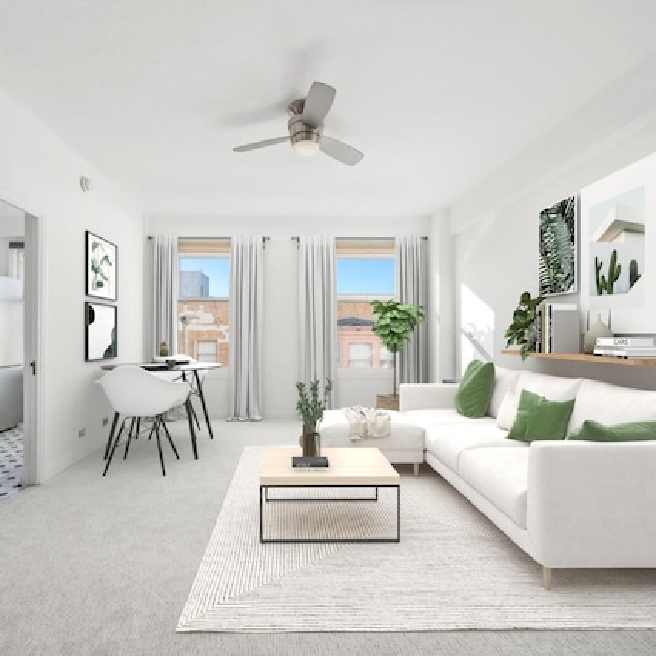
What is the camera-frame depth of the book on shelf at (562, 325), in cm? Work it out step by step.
Edge pixels: (560, 303), (560, 354)
Real size across the view: about 34.0 cm
Size in pixels = 354 - 303 = 51 px
Focal length: about 520 px
Depth = focal length * real size / size in pixels = 520 * 34.0 / 51 = 346.7 cm
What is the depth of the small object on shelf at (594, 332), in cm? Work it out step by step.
Edge pixels: (591, 310), (591, 353)
Real size across the view: about 26.2 cm
Size in pixels = 353 - 310 = 43 px
Depth = focal length * real size / size in pixels = 520 * 26.2 / 43 = 316.8 cm
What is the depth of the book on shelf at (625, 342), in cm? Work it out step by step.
Edge pixels: (595, 342), (654, 342)
Real size across the view: about 30.9 cm
Size in pixels = 654 - 595 = 59 px
Depth = focal length * real size / size in pixels = 520 * 30.9 / 59 = 272.3 cm
